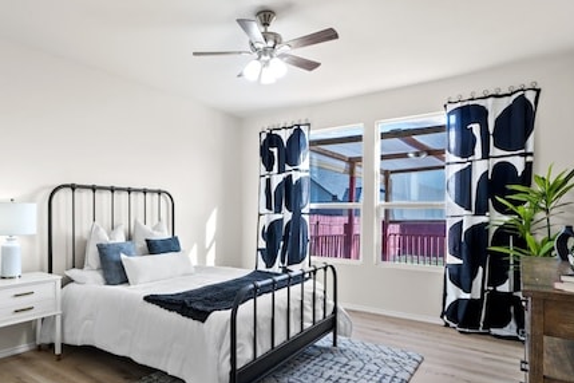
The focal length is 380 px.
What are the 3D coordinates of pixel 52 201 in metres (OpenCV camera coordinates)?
(-2.19, 0.09, 3.32)

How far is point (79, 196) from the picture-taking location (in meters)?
3.56

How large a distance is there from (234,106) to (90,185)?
2.36 metres

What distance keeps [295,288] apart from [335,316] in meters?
0.66

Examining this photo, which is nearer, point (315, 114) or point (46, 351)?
point (46, 351)

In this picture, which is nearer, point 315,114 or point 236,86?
point 236,86

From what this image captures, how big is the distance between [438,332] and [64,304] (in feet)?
11.9

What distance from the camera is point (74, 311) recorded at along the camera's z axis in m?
2.96

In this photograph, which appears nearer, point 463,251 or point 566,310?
point 566,310

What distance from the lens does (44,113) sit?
130 inches

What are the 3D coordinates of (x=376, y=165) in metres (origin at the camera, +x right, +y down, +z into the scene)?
(1.07, -0.31, 4.95)

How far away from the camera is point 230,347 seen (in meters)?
2.15

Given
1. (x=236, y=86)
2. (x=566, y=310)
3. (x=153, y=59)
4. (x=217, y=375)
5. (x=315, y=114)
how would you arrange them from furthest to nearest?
(x=315, y=114) → (x=236, y=86) → (x=153, y=59) → (x=217, y=375) → (x=566, y=310)

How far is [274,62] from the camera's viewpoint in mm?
3034

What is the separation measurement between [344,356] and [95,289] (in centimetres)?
215

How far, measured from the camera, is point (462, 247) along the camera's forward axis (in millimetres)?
4228

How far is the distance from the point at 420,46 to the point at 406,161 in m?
1.57

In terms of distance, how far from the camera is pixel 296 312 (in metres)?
2.92

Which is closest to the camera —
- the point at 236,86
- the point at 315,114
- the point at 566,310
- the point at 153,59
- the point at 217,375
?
the point at 566,310

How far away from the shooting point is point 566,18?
10.7 feet

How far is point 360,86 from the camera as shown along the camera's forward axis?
15.2ft

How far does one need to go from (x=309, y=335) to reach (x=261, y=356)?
0.73 metres

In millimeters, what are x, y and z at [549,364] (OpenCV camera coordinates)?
(1041, 704, 1675)
